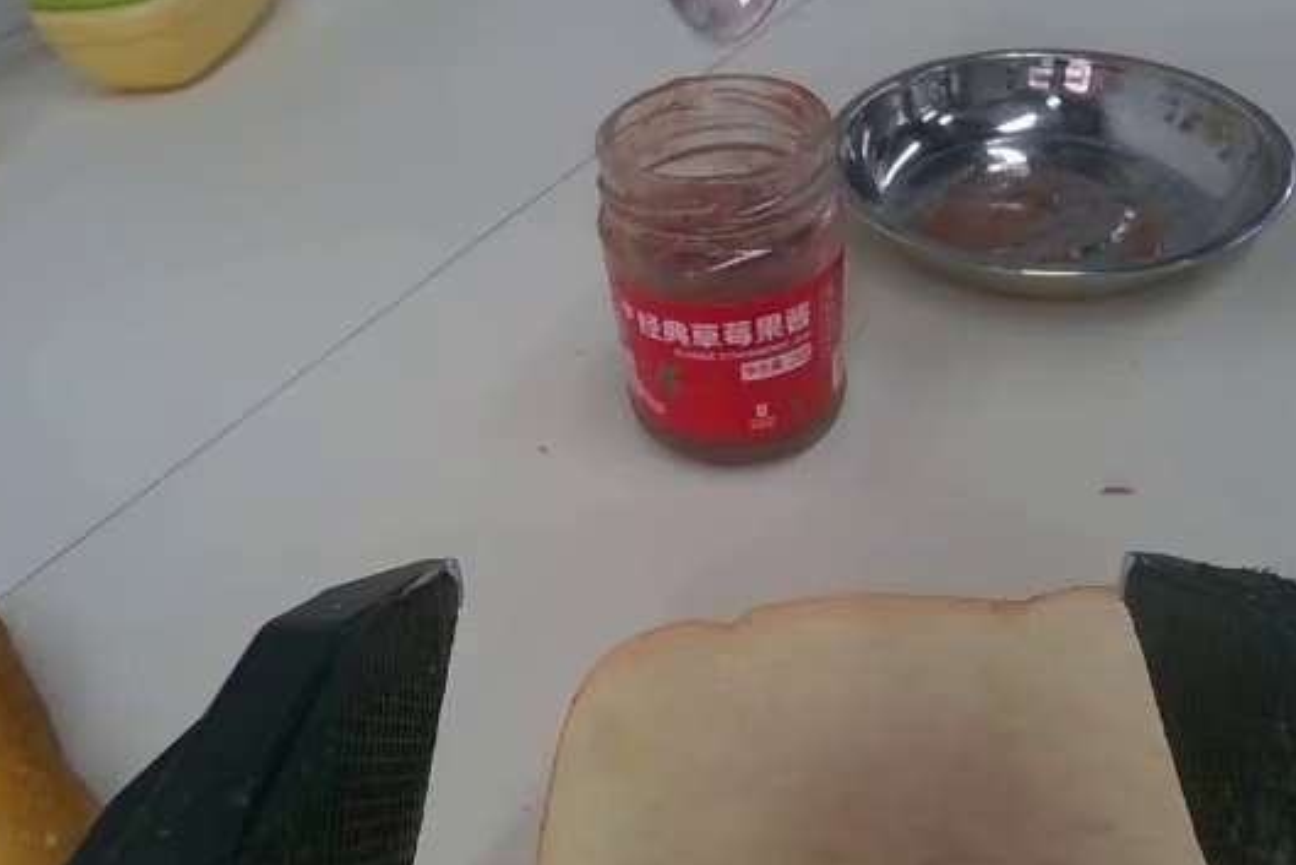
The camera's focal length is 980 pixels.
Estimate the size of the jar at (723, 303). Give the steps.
Real span: about 8.9 cm
Edges: (713, 76), (731, 461)
Apparent span = sqrt((731 - 713)^2 + (461 - 76)^2) = 385 px
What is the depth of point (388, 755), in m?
0.081
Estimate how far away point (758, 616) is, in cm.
19.8
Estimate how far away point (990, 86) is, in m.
0.336
